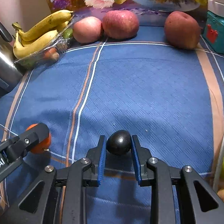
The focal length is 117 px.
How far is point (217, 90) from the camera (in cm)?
13.0
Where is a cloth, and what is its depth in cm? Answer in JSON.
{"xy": [155, 91], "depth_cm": 15.2}
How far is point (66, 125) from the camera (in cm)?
16.1
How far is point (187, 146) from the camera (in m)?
0.116
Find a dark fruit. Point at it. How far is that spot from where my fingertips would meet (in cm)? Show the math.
Where the fingertips would meet: at (118, 140), depth: about 12.9 cm
Dark fruit: at (118, 142), depth: about 10.4 cm
Ahead = object depth - fingertip depth = 10.4 - 12.9 = -2.5 cm
Right of the fingertips: about 0.0 cm
Down from the fingertips: about -0.5 cm
Total distance = sqrt(ahead^2 + right^2 + down^2) = sqrt((-2.5)^2 + 0.0^2 + (-0.5)^2) = 2.5 cm
